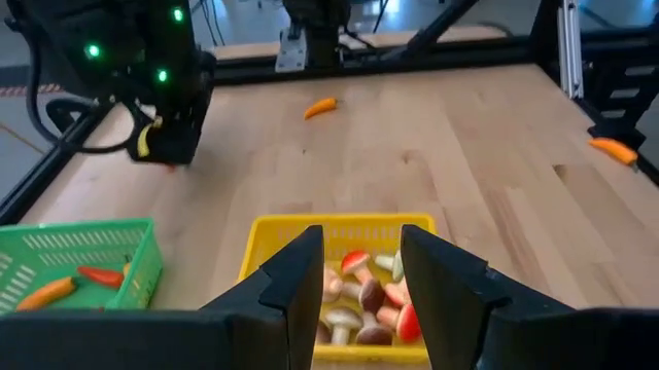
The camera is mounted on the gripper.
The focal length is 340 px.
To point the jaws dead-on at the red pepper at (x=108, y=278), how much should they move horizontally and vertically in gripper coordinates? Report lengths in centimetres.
left 22 centimetres and down 13 centimetres
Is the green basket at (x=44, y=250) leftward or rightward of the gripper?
left
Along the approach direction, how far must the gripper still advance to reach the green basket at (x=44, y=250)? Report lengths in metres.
around 0.18 metres
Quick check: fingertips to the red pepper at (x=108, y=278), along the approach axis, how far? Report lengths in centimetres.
around 16 centimetres
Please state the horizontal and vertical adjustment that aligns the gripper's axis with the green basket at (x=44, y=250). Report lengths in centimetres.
left 29 centimetres and down 11 centimetres
